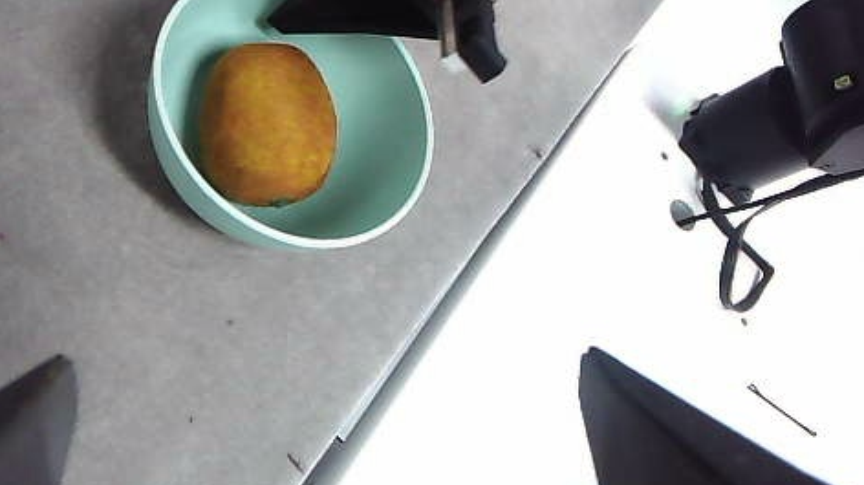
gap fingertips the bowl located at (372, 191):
0.225 m.
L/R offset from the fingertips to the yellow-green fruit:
Left 0.025 m.
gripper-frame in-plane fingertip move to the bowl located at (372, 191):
Right 0.016 m, then down 0.057 m.
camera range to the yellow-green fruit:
0.325 m.
